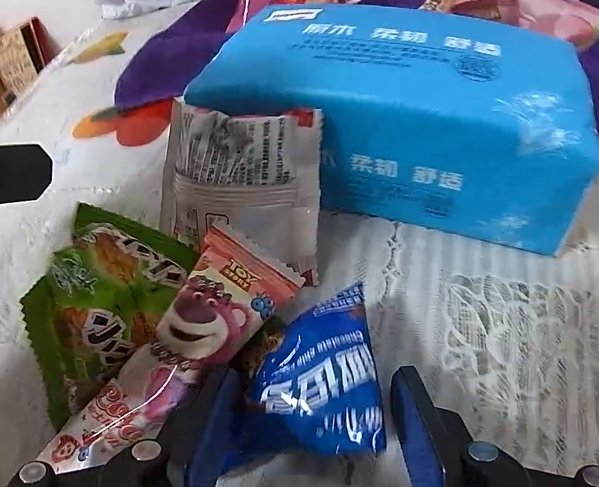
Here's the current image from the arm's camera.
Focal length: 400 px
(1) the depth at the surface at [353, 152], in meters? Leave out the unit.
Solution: 0.138
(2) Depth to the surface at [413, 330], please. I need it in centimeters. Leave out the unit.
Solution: 13.1
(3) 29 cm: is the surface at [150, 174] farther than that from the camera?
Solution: no
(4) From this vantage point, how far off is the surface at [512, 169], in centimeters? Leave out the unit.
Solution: 11.4
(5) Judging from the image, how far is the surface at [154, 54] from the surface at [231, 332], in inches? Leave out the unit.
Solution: 8.1
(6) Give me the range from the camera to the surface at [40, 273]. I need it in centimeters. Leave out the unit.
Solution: 17.8
